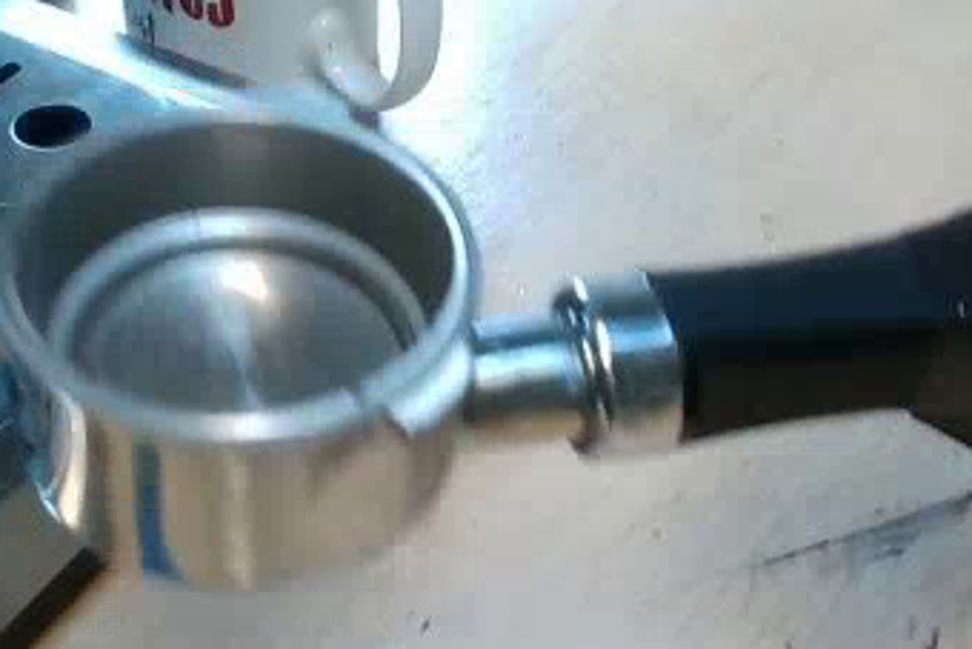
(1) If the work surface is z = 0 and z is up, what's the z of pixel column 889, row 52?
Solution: Its height is 0.0 centimeters.
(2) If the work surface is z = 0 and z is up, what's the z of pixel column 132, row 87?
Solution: It's 5.7 centimeters up.
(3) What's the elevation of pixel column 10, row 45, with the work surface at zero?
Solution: Its height is 5.6 centimeters.
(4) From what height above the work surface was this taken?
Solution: The camera is at 31.4 centimeters.
